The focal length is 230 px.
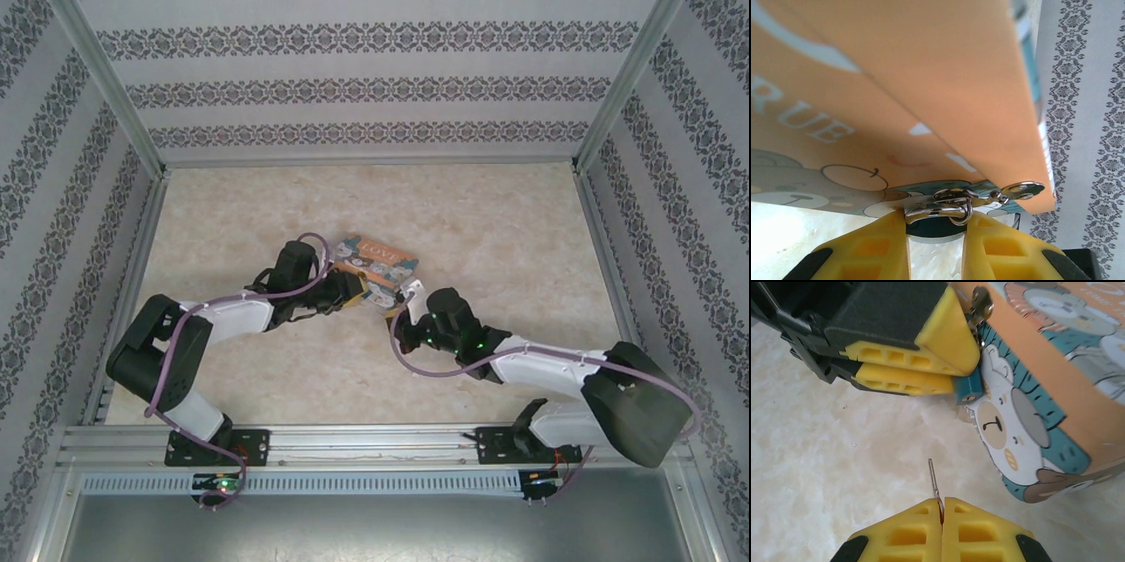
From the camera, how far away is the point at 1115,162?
566 millimetres

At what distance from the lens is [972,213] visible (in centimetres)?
8.3

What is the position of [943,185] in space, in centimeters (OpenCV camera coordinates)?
(0.3, 1.4, 7.4)

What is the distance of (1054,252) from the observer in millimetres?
63

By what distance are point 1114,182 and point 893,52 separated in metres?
0.716

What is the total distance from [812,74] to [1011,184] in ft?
0.199

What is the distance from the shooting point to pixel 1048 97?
0.633 meters

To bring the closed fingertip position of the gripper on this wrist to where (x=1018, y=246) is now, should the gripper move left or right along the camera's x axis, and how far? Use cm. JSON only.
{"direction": "right", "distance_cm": 2.4}

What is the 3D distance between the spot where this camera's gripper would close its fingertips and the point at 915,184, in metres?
0.030

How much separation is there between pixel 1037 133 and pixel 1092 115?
0.660m

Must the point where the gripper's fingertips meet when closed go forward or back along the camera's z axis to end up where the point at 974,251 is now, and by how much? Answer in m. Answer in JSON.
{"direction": "back", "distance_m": 0.030}

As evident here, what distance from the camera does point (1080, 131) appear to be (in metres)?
0.599

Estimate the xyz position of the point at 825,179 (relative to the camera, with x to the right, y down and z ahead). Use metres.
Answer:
(-0.034, 0.012, 0.072)

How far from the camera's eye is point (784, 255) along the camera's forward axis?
0.415ft

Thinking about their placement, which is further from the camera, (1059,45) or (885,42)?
(1059,45)

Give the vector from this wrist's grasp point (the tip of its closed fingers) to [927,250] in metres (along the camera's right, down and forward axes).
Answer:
(-0.008, 0.088, 0.164)

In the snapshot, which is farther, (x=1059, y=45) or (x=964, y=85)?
(x=1059, y=45)

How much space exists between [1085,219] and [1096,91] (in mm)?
339

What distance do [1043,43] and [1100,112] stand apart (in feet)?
0.779

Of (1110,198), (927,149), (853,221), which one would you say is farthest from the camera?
(1110,198)

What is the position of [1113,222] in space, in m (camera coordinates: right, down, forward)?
(0.455, 0.206, 0.578)

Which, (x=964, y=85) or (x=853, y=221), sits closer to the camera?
(x=964, y=85)

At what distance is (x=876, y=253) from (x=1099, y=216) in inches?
27.79

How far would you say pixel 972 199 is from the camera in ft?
0.288

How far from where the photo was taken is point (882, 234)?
72 mm

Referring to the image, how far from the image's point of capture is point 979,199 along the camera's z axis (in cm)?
8.9

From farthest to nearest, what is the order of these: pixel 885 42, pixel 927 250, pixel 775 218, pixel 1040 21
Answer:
pixel 1040 21
pixel 927 250
pixel 775 218
pixel 885 42
